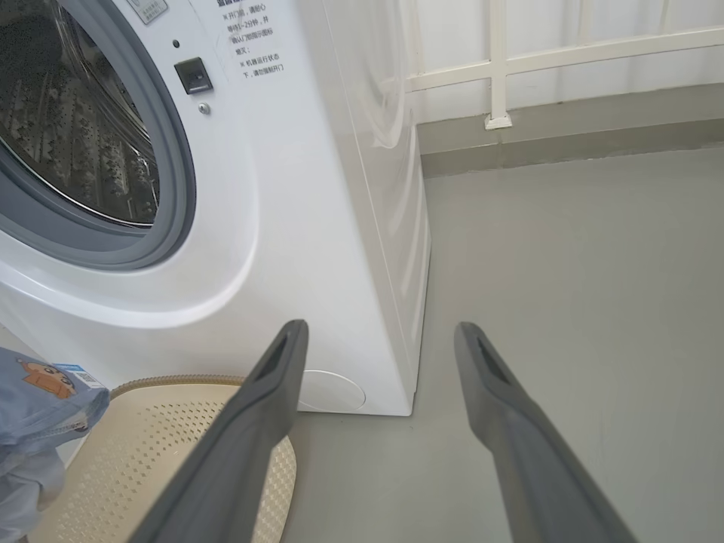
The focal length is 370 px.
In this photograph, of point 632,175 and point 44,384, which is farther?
point 632,175

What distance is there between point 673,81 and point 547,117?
315 millimetres

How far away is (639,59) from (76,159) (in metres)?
1.187

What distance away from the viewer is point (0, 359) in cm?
27.7

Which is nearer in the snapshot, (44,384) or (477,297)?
(44,384)

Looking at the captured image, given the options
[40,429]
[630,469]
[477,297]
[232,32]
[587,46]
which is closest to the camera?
[232,32]

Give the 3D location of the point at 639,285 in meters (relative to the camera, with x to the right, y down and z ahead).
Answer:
(0.420, 0.021, 0.537)

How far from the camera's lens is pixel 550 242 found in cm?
66.6

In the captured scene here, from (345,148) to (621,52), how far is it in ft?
3.007

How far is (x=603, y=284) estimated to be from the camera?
1.819ft

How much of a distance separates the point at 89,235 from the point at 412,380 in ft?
1.355

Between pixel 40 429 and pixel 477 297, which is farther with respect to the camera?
pixel 477 297

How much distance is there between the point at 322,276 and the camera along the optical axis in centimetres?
32.3

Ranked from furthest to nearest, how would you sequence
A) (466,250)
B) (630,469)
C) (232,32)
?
(466,250)
(630,469)
(232,32)

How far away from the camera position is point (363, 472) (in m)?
0.430

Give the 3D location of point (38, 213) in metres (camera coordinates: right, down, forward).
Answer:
(-0.361, -0.064, 0.404)

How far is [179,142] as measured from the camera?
289 millimetres

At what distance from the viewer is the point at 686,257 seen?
0.554 metres

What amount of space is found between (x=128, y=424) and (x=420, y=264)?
1.525 feet

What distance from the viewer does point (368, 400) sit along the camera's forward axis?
0.433 m

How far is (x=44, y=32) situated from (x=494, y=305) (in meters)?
0.739

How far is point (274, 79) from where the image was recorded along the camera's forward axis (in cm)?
22.7

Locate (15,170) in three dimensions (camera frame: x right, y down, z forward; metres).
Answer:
(-0.388, -0.113, 0.403)
